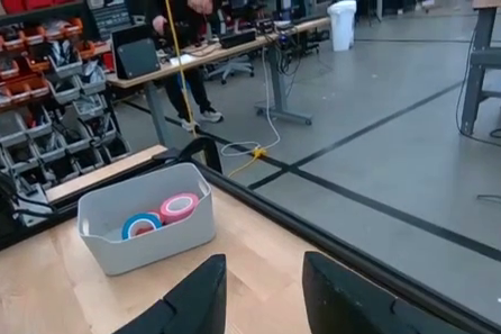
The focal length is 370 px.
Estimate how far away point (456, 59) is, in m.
3.857
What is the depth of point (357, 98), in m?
3.420
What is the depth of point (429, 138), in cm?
250.6
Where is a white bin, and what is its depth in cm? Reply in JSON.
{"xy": [345, 24], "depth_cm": 483.6}
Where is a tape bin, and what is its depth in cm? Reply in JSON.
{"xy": [135, 196], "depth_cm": 61.6}
